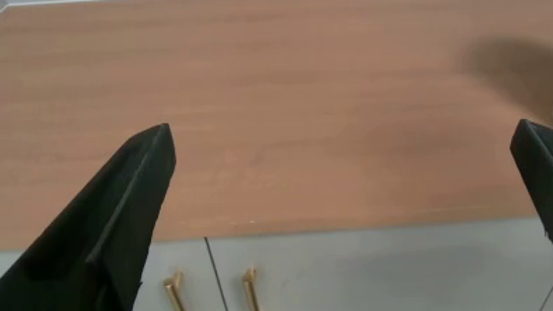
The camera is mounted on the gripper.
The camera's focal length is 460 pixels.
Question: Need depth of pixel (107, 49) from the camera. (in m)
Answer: Close to 0.723 m.

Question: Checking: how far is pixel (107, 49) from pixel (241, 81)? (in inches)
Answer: roughly 9.7 in

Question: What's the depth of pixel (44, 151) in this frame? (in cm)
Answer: It's 52.3 cm away.

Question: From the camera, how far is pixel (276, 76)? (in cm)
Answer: It's about 62.4 cm away.

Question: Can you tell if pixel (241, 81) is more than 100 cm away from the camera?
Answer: no

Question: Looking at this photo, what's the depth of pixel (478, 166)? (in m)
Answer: 0.451 m from the camera.

